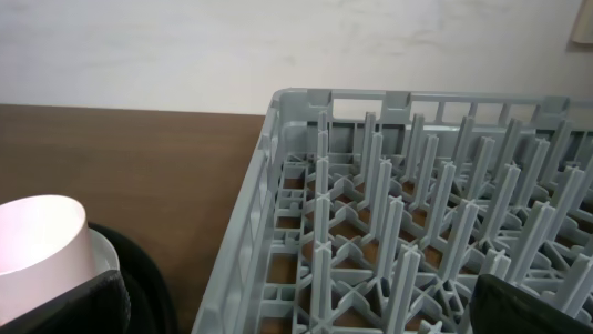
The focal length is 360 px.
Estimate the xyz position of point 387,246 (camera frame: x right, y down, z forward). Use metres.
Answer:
(0.072, 0.063, 0.285)

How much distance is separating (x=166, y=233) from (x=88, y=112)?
0.400 m

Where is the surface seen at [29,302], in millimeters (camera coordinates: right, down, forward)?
(-162, 82, 218)

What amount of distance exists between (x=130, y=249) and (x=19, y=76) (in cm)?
54.0

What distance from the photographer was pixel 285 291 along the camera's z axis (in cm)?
28.6

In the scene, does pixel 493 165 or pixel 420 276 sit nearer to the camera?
pixel 420 276

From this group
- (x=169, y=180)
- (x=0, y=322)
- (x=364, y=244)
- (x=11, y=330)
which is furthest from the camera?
(x=169, y=180)

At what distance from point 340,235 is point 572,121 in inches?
11.79

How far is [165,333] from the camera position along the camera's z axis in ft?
0.846

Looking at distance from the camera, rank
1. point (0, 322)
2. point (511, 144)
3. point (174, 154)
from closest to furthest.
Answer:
1. point (0, 322)
2. point (511, 144)
3. point (174, 154)

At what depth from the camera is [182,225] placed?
381 mm

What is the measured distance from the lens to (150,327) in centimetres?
26.7

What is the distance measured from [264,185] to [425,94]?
247 mm

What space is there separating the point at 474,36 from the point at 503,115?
0.558ft

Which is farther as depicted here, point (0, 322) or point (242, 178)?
point (242, 178)

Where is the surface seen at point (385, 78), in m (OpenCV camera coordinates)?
(0.144, -0.144, 0.580)

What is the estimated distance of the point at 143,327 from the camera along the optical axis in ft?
0.880

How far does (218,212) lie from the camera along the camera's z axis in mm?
402

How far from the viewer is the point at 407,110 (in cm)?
44.2

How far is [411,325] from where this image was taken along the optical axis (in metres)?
0.264

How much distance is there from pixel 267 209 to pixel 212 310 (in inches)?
6.00

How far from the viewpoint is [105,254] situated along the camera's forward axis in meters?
0.313

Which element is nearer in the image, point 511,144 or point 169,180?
point 511,144
